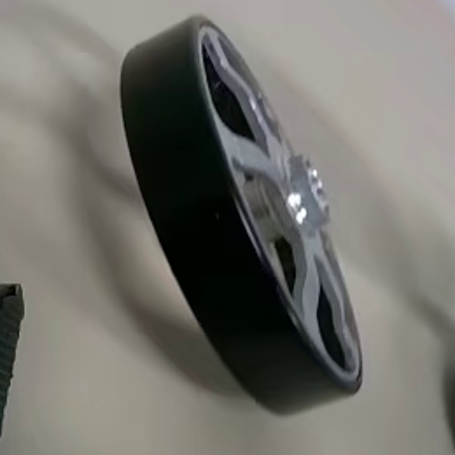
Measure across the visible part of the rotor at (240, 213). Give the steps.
Physical size: about 7.3 cm
Endpoints: (162, 34), (323, 402)
Size in pixels = sqrt((323 - 162)^2 + (402 - 34)^2) = 402 px
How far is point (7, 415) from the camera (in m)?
0.100
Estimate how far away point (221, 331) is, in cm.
10.9
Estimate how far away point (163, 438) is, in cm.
12.1
